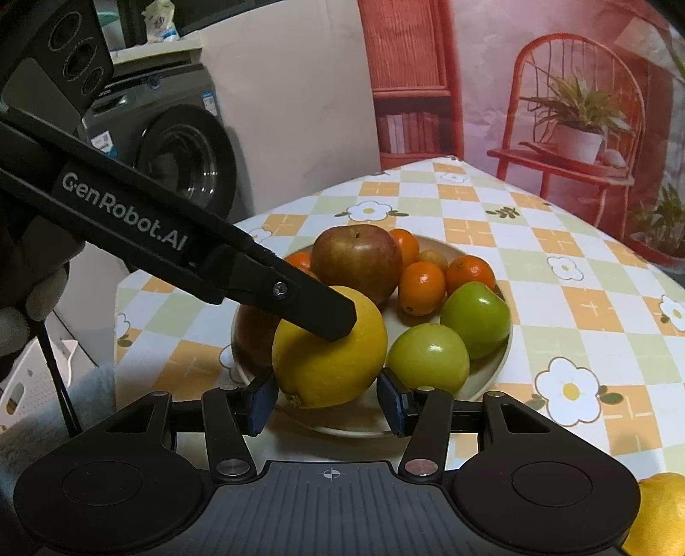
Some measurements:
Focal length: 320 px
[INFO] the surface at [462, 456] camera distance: 15.2 centimeters.
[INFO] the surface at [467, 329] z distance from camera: 17.4 centimeters.
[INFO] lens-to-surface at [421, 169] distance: 48.0 centimeters.
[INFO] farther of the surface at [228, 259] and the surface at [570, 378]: The surface at [570, 378].
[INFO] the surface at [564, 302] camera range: 22.3 centimeters.
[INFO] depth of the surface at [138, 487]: 4.5 centimeters.
